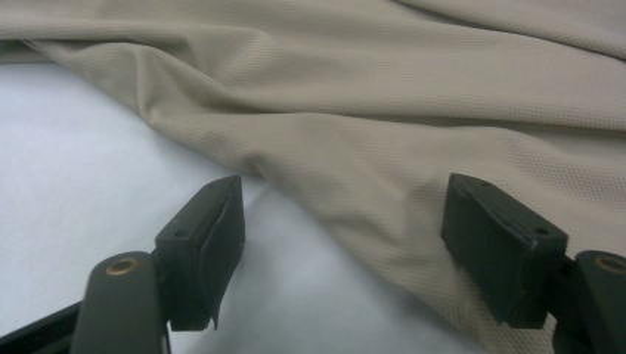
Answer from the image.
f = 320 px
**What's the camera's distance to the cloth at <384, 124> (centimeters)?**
11.2 cm

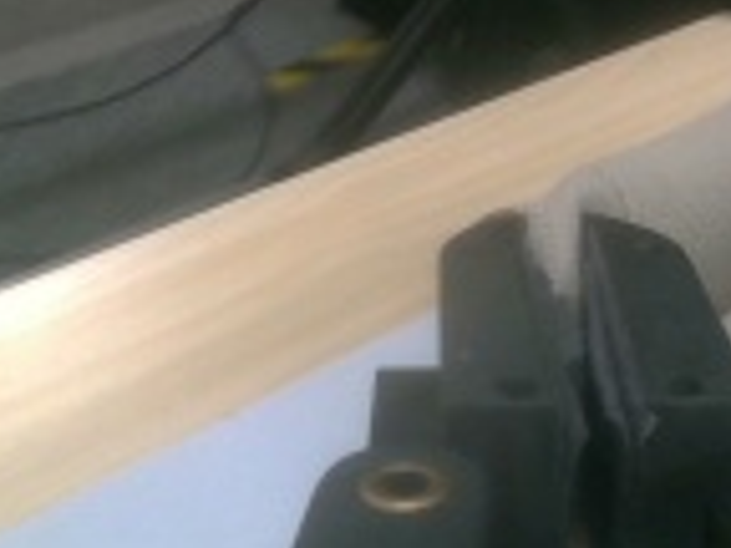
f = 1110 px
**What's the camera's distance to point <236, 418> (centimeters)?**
32.2 cm

